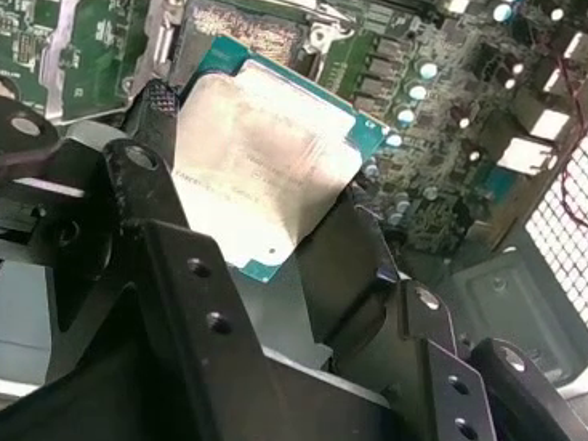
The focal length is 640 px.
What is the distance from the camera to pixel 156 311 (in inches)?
3.07

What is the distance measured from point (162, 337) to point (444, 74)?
0.282m

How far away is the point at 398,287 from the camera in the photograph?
125 millimetres

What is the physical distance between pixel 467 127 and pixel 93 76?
0.196 m

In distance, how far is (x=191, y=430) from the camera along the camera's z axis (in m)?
0.065

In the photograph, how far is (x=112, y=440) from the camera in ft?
0.213

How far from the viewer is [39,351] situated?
0.243m

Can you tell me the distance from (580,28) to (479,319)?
0.472 feet

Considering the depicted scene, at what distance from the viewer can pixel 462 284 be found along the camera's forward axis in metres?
0.341

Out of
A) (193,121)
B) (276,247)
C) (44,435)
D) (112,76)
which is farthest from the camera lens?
(112,76)

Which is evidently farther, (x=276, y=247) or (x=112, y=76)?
(x=112, y=76)

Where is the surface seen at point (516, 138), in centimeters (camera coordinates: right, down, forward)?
(10.6, -4.0, 32.1)

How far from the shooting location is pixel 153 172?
107mm

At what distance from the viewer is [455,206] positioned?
14.83 inches

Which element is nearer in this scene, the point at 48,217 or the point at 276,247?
the point at 48,217

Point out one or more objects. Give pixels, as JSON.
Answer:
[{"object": "socket", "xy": [234, 29]}]

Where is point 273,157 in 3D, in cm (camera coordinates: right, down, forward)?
(-0.5, -1.4, 14.3)
